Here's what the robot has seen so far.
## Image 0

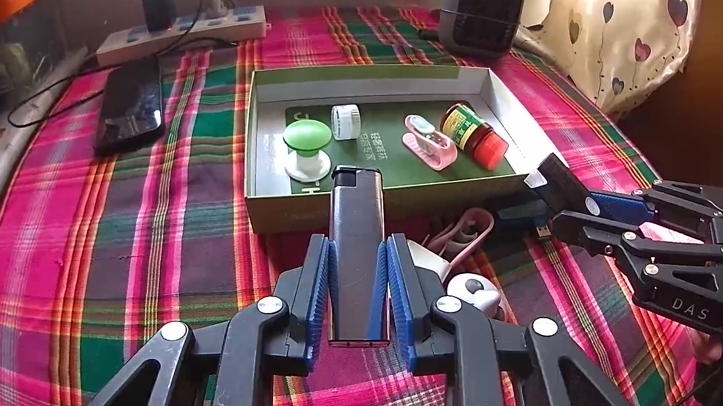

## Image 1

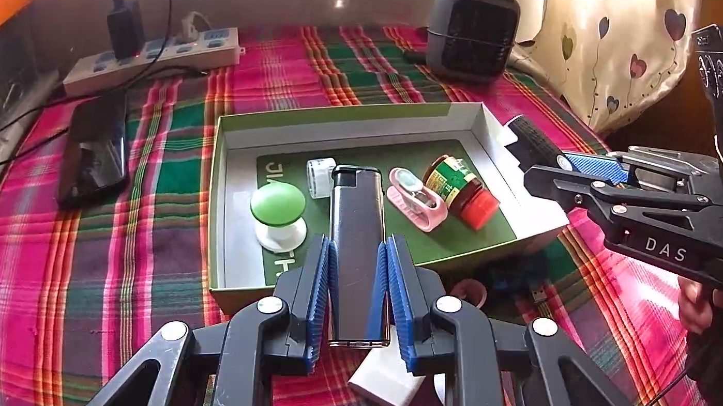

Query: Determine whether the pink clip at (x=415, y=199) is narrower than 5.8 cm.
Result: Yes.
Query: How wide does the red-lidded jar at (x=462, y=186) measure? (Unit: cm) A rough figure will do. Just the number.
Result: 3
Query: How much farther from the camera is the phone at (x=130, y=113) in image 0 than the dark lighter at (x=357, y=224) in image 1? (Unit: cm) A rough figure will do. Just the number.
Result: 13
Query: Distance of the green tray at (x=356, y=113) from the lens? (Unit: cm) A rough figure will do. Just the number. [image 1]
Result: 26
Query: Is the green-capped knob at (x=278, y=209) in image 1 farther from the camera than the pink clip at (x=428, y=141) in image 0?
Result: No.
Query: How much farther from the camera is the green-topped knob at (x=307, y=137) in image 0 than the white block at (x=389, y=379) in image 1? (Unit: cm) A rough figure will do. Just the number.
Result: 8
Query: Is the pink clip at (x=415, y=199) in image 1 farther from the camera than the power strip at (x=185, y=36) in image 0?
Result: No.
